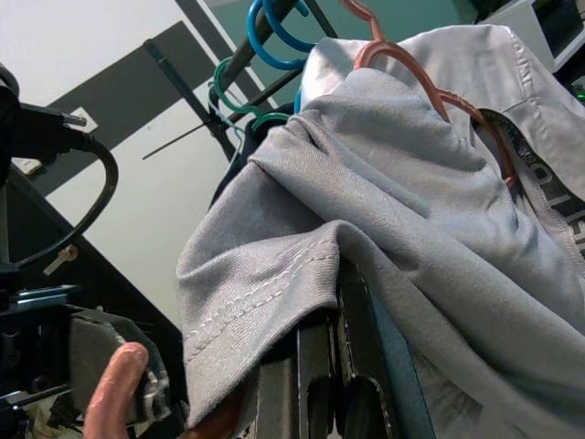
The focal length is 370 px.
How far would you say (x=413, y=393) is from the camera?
66 millimetres

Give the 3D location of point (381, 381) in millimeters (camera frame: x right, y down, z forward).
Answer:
(15, 29, 64)

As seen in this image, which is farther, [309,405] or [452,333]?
[452,333]

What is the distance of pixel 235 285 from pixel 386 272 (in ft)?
0.128

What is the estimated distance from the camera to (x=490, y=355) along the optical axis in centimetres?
10.1

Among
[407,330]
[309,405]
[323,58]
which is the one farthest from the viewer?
[323,58]

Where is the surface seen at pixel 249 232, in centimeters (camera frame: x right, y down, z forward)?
(-1.4, 0.5, 11.5)

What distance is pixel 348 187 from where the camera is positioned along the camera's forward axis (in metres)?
0.110

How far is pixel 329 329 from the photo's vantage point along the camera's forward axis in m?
0.071

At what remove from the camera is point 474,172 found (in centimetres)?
15.6

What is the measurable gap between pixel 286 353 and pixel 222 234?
5.3 centimetres

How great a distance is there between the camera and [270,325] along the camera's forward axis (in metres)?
0.074

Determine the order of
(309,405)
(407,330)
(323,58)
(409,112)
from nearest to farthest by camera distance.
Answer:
(309,405) < (407,330) < (409,112) < (323,58)

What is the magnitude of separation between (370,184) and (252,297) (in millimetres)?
51

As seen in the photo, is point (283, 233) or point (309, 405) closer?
point (309, 405)

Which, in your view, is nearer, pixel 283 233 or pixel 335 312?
pixel 335 312

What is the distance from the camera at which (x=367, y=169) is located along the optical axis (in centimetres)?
12.6

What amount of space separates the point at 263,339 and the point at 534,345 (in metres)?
0.076

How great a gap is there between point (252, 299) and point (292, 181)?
0.043 m

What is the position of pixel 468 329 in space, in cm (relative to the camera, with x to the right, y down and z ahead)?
(4.7, 3.1, 9.9)

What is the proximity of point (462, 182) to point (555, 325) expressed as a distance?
0.066 metres

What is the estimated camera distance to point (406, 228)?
0.101 meters

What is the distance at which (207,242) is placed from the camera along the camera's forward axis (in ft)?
0.377
